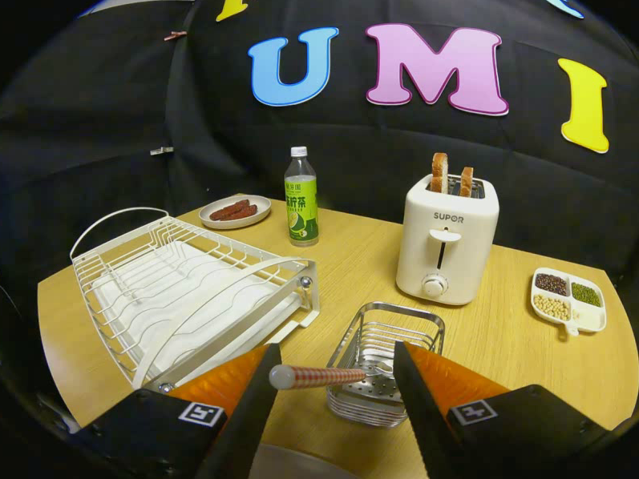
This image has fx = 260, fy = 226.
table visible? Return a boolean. true
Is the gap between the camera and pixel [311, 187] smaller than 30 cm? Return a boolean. false
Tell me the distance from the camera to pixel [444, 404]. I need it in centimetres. about 7 cm
